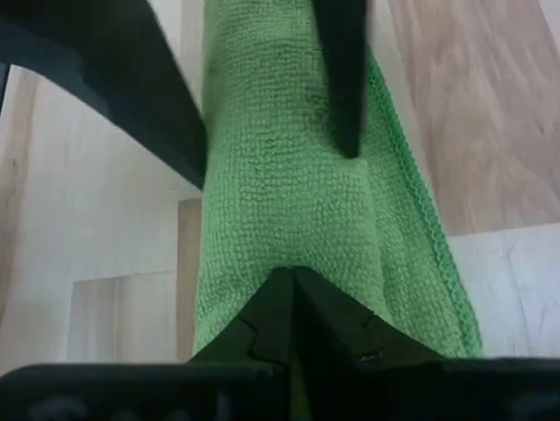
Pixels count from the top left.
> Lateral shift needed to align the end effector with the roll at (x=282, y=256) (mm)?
left by 3 mm
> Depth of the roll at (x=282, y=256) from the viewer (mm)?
101 mm
